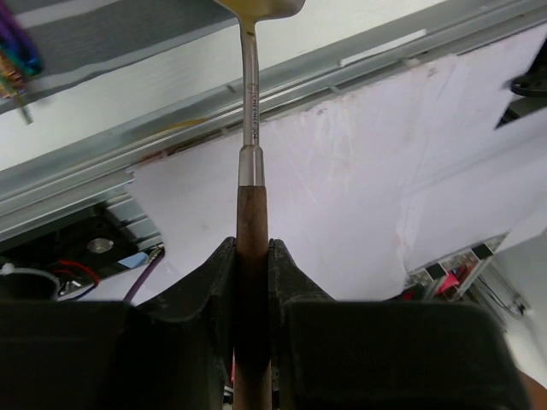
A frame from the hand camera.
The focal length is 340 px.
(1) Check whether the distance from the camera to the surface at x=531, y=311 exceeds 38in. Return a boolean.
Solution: true
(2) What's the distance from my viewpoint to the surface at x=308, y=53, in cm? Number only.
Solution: 23.1
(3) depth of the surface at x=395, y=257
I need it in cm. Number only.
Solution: 59.4
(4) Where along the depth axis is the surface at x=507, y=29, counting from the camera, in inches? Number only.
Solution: 10.7
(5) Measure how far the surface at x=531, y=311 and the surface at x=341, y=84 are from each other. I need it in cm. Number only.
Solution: 255.8
